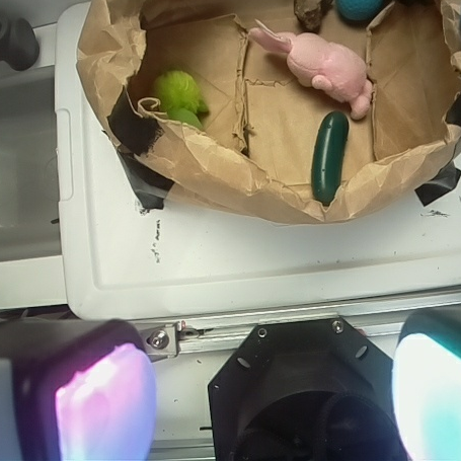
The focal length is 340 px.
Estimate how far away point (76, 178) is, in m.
0.292
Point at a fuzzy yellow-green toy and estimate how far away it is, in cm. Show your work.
Position in the image: (178, 94)
Opposite edges: (153, 87), (206, 105)
Size in the image = √((206 - 153)² + (105 - 87)²) = 56 px
Actual size ≈ 4.4 cm
Depth = focal length · actual size / size in the image = 340 · 4.4 / 56 = 26.7 cm
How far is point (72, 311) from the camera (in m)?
0.292
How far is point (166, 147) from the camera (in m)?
0.171
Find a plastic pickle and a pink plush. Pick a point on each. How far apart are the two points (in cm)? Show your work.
Plastic pickle: at (330, 157), depth ≈ 26.3 cm
Pink plush: at (325, 64), depth ≈ 24.9 cm
Offset in the image plane ≈ 6.9 cm
Depth offset = 26.3 - 24.9 = 1.4 cm
Straight-line distance = √(offset in the image plane² + depth offset²) = √(6.9² + 1.4²) = 7.0 cm
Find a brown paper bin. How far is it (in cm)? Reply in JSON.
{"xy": [256, 182], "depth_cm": 16.8}
